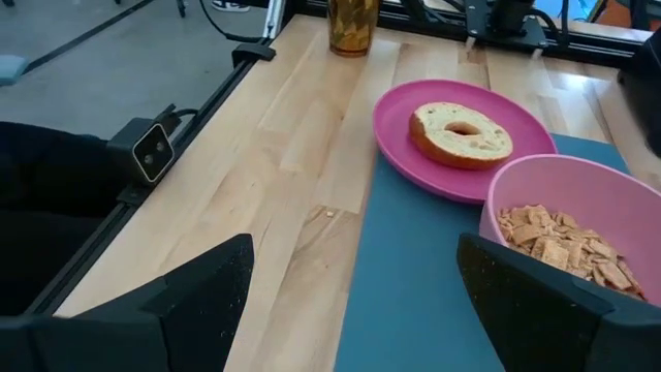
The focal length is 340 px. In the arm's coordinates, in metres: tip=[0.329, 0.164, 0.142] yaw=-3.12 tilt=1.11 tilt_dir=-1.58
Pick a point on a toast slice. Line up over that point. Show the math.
Toast slice: at (461, 131)
Where the gripper would land: below the image
Error right in the image ~ 0.146 m
Error up in the image ~ 0.237 m
Image right, in the arm's axes = (cos(yaw), sin(yaw)) = (cos(-3.12), sin(-3.12)) = (-1.000, -0.022)
Image up, in the arm's axes = (-sin(yaw), cos(yaw)) = (0.022, -1.000)
Move = error right * image right + error up * image up = 0.146 * (-1.000, -0.022) + 0.237 * (0.022, -1.000) = (-0.141, -0.240) m
New position = tip + move = (0.329, 0.164) + (-0.141, -0.240) = (0.188, -0.076) m
Length of the move = sqrt((-0.141)**2 + (-0.240)**2) = 0.278 m
Lined up already (within 0.02 m)? 0.278 >= 0.02, so no
